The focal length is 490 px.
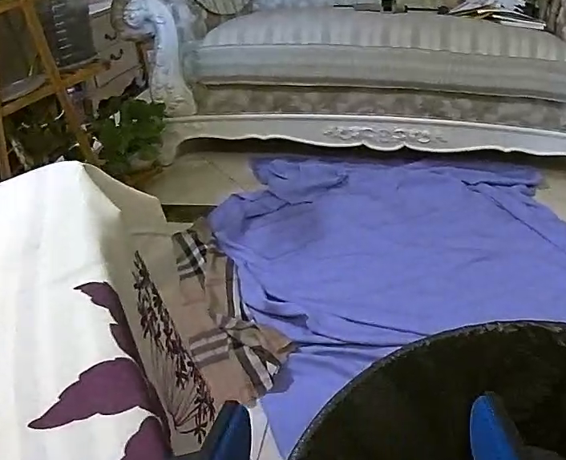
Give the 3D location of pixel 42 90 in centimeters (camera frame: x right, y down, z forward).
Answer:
(-67.5, -39.7, 121.3)

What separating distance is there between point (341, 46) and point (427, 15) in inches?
12.94

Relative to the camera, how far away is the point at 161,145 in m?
1.71

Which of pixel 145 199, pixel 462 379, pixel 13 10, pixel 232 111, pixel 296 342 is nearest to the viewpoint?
pixel 462 379

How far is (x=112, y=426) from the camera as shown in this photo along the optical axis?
0.16 meters

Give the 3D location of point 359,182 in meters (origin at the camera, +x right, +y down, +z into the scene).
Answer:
(0.236, -0.150, 1.518)

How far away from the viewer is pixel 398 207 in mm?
1383

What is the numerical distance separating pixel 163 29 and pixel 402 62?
0.80 metres

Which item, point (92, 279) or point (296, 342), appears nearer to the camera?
point (92, 279)

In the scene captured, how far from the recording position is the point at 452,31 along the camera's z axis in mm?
1374

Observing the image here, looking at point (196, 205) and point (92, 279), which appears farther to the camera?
point (196, 205)

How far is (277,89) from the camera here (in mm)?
1572

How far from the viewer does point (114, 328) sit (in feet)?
0.67

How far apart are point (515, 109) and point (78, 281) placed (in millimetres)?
1492

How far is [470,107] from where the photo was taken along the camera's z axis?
144.3cm

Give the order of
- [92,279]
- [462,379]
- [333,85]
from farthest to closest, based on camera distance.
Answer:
1. [333,85]
2. [462,379]
3. [92,279]

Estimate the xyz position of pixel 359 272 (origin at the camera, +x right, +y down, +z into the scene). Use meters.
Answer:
(0.183, 0.102, 1.169)

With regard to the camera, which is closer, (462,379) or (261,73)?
(462,379)

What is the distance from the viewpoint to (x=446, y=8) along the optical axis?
172.4 cm

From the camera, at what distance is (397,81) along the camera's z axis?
56.51 inches

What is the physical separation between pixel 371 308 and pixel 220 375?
36.3cm

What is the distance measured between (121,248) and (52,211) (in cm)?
6.2

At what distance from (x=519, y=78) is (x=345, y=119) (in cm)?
56.7
